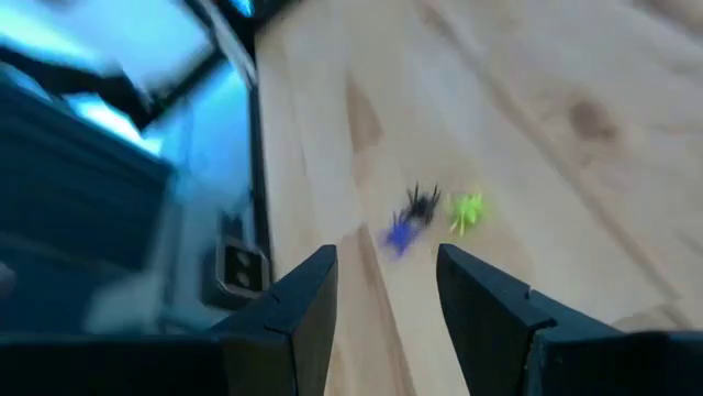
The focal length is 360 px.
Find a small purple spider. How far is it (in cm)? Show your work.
Pixel: (403, 231)
Edge pixels: (388, 245), (409, 220)
Size in the image = √((409 - 388)² + (245 - 220)²) = 33 px
Real size ≈ 2.3 cm
Depth = focal length · real size / size in the image = 360 · 2.3 / 33 = 25.1 cm
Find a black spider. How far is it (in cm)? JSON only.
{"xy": [419, 210], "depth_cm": 24.9}
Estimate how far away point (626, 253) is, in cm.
17.0
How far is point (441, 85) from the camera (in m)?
0.291
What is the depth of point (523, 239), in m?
0.201
